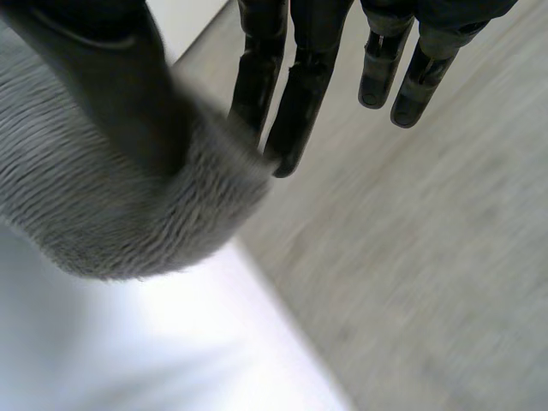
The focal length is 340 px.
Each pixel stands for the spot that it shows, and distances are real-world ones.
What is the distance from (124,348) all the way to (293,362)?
31.6cm

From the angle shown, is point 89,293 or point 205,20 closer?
point 89,293

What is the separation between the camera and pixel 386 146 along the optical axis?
0.633 metres

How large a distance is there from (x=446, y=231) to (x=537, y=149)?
18.7 centimetres

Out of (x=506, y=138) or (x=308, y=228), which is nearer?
(x=506, y=138)

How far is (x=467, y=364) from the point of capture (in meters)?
0.524

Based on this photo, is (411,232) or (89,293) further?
(411,232)

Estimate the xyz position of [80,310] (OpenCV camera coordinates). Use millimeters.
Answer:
(-185, 105, 326)

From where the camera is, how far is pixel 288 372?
1.731 ft

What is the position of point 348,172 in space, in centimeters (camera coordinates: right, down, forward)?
(15.0, -5.9, 65.8)

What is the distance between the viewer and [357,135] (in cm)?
66.1

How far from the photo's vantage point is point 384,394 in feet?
1.865

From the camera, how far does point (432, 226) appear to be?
578 mm

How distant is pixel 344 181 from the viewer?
658 millimetres

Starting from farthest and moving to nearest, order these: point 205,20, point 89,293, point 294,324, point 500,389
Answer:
1. point 205,20
2. point 294,324
3. point 500,389
4. point 89,293

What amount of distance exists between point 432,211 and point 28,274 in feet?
1.887

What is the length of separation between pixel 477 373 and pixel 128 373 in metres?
0.507

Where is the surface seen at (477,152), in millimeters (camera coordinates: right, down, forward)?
(348, -84, 565)

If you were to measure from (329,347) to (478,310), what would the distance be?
0.257m

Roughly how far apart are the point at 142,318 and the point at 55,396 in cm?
12.1

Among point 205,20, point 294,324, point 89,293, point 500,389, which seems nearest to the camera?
point 89,293

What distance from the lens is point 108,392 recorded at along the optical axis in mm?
291

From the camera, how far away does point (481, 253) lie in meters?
0.540
